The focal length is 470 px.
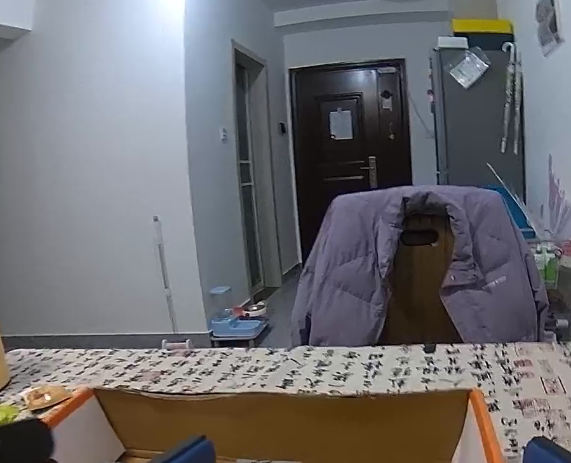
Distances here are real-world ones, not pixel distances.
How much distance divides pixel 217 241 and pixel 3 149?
1902 mm

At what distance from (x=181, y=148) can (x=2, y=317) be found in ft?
6.869

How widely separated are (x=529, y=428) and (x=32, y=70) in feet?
12.166

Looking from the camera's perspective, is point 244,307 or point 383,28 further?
point 383,28

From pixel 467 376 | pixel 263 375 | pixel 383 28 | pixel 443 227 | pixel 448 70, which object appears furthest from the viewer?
pixel 383 28

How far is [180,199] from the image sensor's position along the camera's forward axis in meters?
2.838

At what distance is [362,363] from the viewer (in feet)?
1.792

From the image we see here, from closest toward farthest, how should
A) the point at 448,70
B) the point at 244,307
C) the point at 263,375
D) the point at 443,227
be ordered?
the point at 263,375 < the point at 443,227 < the point at 448,70 < the point at 244,307

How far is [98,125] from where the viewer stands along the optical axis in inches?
114.90

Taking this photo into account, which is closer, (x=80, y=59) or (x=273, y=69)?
(x=80, y=59)

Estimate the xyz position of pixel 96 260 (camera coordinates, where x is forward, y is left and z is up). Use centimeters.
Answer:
(303.2, 128.3, -14.4)

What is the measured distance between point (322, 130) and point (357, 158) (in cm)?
47.0

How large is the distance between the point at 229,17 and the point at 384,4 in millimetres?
1672

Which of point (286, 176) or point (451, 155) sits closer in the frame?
point (451, 155)

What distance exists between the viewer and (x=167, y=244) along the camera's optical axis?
2.891 meters

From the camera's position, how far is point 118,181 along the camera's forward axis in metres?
2.922

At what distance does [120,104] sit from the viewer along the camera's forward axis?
2864 mm

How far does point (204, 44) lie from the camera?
3034mm

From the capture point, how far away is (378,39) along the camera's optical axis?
176.96 inches

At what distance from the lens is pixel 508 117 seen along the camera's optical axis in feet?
8.895

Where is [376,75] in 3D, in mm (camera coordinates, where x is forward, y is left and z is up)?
(4601, -863, 1626)

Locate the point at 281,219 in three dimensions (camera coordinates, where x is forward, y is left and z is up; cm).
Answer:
(460.4, 4.5, 12.1)

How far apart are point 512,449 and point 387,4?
466.8cm
